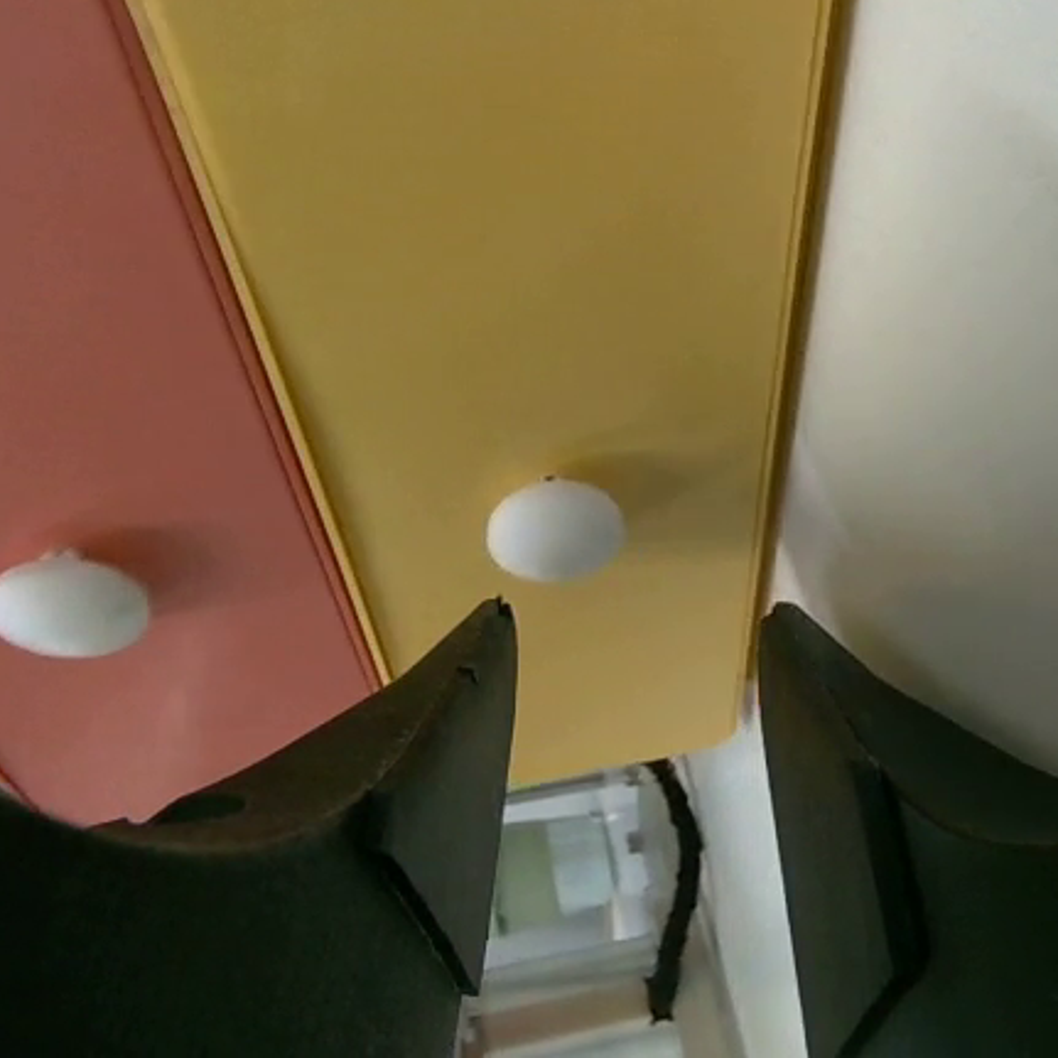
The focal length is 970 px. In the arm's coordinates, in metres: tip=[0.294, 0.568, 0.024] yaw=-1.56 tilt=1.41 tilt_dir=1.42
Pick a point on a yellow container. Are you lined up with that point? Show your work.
Yellow container: at (494, 114)
Spot straight below the gripper: (817, 597)
Error right in the image ≈ -0.006 m
Error up in the image ≈ 0.076 m
Image right, in the arm's axes = (cos(yaw), sin(yaw)) = (cos(-1.56), sin(-1.56)) = (0.011, -1.000)
Image up, in the arm's axes = (-sin(yaw), cos(yaw)) = (1.000, 0.011)
Move = error right × image right + error up × image up = -0.006 × (0.011, -1.000) + 0.076 × (1.000, 0.011) = (0.076, 0.007) m
New position = tip + move = (0.294, 0.568) + (0.076, 0.007) = (0.370, 0.575) m
Distance to move = √(0.076² + 0.007²) = 0.076 m
Lined up (within 0.02 m)? 0.076 ≥ 0.02, so no
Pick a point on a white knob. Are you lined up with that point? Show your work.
White knob: at (62, 605)
Spot straight below the gripper: (817, 597)
Error right in the image ≈ -0.011 m
Error up in the image ≈ 0.008 m
Image right, in the arm's axes = (cos(yaw), sin(yaw)) = (cos(-1.56), sin(-1.56)) = (0.011, -1.000)
Image up, in the arm's axes = (-sin(yaw), cos(yaw)) = (1.000, 0.011)
Move = error right × image right + error up × image up = -0.011 × (0.011, -1.000) + 0.008 × (1.000, 0.011) = (0.008, 0.011) m
New position = tip + move = (0.294, 0.568) + (0.008, 0.011) = (0.302, 0.579) m
Distance to move = √(0.008² + 0.011²) = 0.014 m
Lined up (within 0.02 m)? 0.014 < 0.02, so yes
